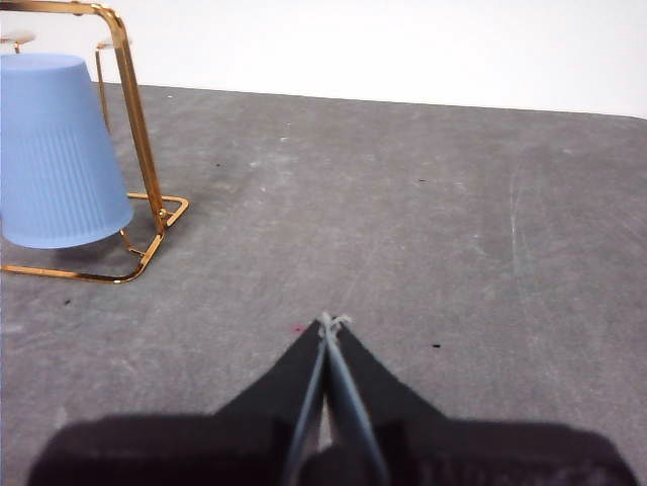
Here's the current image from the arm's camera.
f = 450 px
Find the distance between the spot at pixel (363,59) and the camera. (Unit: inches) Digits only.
27
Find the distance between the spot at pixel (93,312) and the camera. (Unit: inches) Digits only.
12
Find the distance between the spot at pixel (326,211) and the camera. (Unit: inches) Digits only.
17
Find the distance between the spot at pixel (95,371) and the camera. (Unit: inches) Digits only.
10
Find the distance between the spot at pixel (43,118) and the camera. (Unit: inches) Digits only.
10
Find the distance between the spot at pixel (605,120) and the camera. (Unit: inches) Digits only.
27
